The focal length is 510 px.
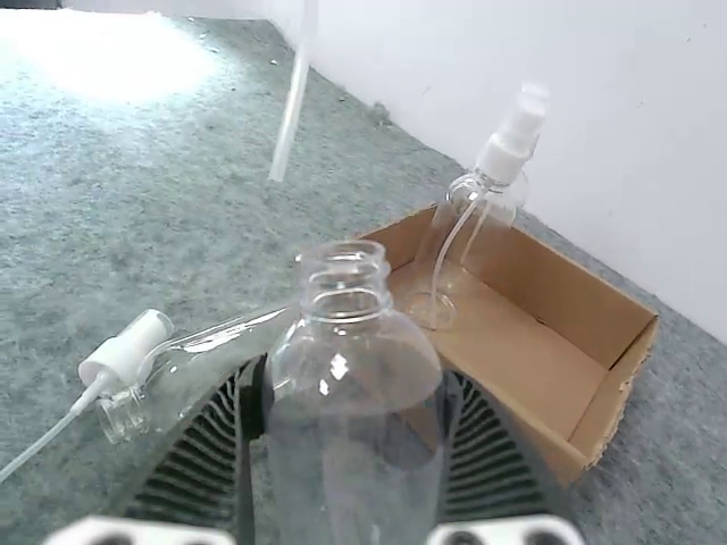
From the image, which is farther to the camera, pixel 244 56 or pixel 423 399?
pixel 244 56

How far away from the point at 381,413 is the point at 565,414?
252 millimetres

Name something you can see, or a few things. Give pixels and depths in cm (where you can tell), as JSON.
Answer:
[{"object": "uncapped bottle", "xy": [206, 363], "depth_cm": 26.3}, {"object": "upright clear bottle", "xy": [353, 376]}, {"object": "cardboard box", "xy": [602, 329], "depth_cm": 35.9}]

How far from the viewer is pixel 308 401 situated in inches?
4.36

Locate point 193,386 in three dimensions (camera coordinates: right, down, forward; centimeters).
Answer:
(-8.7, 5.5, 24.9)

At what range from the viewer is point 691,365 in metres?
0.402

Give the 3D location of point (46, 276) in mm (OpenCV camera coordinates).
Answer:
(-178, 2, 279)

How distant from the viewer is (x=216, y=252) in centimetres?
33.6

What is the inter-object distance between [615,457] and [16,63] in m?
0.556

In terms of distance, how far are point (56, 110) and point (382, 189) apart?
276 mm

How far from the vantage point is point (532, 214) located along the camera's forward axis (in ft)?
1.794

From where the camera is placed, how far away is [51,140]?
373mm

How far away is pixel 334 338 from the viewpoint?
112mm

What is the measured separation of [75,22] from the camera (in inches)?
21.51

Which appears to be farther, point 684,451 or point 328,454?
point 684,451

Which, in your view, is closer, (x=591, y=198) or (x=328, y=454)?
(x=328, y=454)

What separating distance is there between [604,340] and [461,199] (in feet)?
0.505

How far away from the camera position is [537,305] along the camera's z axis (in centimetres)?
38.0
